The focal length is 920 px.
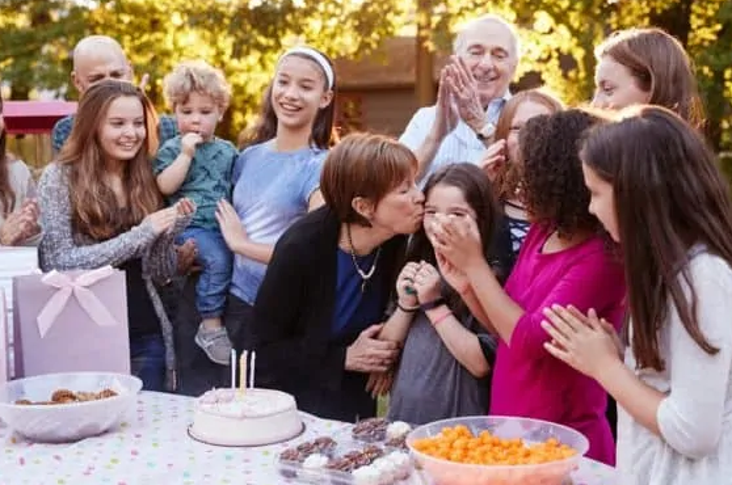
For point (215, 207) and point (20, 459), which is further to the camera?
point (215, 207)

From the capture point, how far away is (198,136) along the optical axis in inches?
133

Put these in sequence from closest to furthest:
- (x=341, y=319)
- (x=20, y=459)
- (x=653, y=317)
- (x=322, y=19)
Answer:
(x=653, y=317) → (x=20, y=459) → (x=341, y=319) → (x=322, y=19)

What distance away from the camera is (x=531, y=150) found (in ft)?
6.93

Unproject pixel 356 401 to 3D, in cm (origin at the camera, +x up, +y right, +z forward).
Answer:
(-48, -3, 277)

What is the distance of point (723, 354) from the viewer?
5.38 feet

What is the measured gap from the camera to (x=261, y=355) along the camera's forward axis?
8.64 ft

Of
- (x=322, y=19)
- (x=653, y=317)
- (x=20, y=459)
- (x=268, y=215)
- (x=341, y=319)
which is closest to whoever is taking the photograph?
(x=653, y=317)

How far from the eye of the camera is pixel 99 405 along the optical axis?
2.17 m

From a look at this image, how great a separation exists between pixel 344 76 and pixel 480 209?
58.1 feet

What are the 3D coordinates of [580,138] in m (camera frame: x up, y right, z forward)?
(0.23, 0.48, 2.08)

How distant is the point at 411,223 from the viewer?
2.57 m

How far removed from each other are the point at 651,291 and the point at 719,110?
9.71 metres

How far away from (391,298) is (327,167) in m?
0.43

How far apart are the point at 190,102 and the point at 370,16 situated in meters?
8.32

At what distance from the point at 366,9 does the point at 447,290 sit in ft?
31.0

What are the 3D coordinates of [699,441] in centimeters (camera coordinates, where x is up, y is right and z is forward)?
(-36, 60, 166)

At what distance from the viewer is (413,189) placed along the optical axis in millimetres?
2599

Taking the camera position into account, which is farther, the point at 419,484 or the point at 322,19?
the point at 322,19

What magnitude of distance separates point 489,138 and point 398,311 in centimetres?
101

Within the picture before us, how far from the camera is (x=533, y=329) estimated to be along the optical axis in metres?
2.07

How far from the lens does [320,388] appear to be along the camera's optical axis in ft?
8.69

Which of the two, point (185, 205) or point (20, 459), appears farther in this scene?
point (185, 205)
